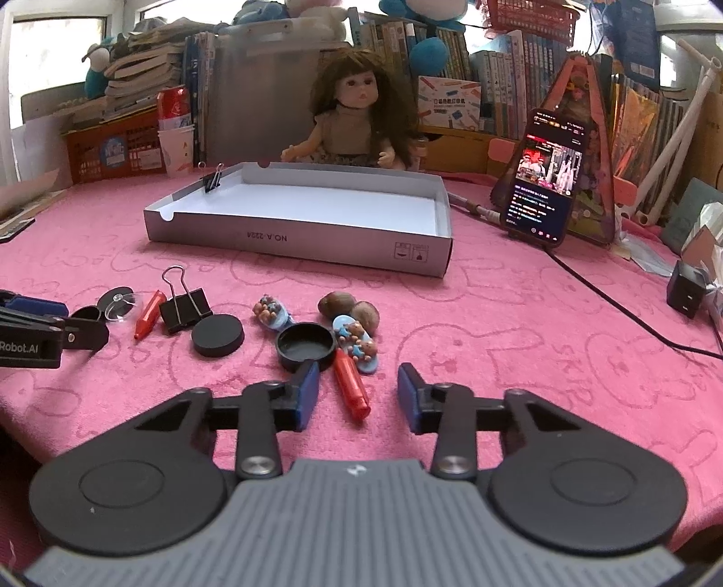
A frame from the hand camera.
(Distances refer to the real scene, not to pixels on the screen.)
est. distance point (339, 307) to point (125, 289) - 17.2 cm
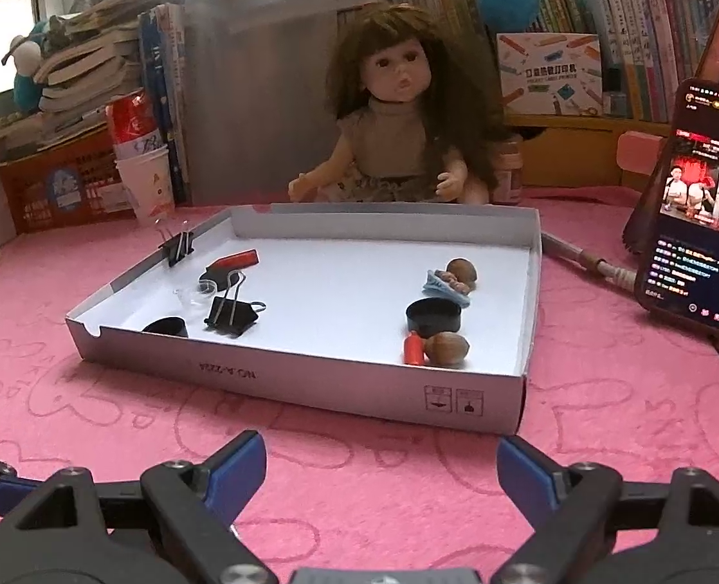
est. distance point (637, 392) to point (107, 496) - 24.1 cm
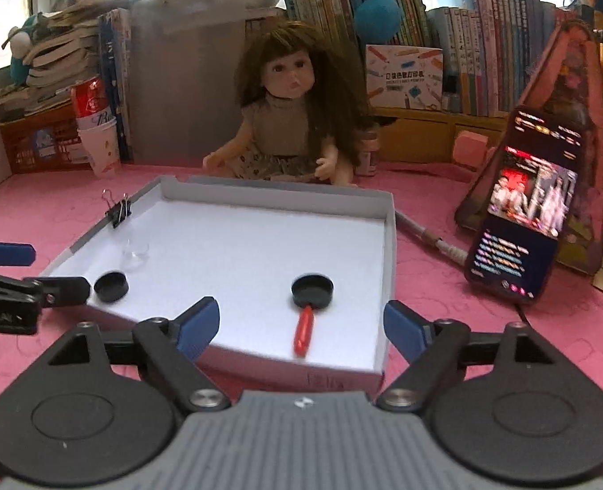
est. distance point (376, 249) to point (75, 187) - 52.1 cm
